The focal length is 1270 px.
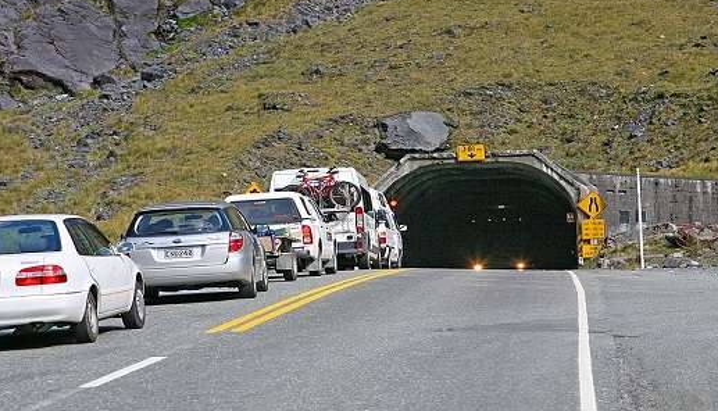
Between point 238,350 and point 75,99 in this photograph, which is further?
point 75,99

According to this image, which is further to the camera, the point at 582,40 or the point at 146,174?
the point at 582,40

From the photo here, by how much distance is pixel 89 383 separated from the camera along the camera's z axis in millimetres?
10169

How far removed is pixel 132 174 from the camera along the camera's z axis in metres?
57.4

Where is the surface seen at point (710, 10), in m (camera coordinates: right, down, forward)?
(21.94, -12.19, 79.23)

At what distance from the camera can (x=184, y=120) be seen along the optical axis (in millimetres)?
66662

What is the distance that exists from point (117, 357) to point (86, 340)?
167 cm

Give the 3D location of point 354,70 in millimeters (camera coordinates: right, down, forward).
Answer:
(-236, -7713, 72491)

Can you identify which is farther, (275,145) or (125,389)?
(275,145)

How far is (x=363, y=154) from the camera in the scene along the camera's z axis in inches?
2277

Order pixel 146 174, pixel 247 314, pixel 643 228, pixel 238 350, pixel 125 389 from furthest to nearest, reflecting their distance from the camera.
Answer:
1. pixel 146 174
2. pixel 643 228
3. pixel 247 314
4. pixel 238 350
5. pixel 125 389

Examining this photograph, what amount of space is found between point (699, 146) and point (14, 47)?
44.3 meters

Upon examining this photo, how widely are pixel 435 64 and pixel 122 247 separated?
2109 inches

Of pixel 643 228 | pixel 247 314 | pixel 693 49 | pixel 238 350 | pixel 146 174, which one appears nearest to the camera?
pixel 238 350

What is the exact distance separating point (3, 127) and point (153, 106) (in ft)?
27.0

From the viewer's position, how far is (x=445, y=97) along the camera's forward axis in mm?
64692

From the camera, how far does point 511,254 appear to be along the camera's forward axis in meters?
75.5

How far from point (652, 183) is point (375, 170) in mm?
16292

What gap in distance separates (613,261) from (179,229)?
21686mm

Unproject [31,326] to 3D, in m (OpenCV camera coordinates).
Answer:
(-3.49, 1.29, 13.58)

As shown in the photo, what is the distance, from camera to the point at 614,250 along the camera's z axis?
4116 cm

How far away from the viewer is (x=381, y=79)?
69.6m

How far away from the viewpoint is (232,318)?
16179 millimetres
